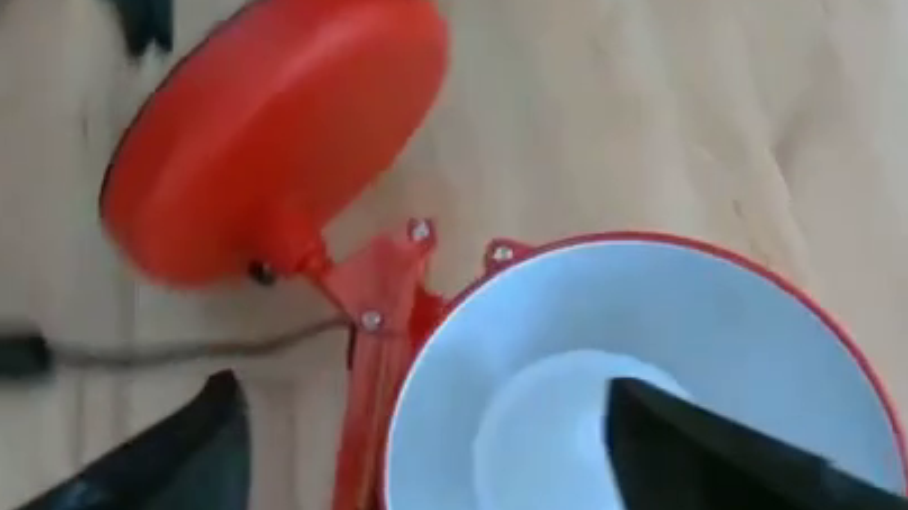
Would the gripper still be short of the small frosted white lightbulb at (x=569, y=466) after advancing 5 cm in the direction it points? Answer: Yes.
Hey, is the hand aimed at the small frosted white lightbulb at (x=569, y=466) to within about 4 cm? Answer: No.
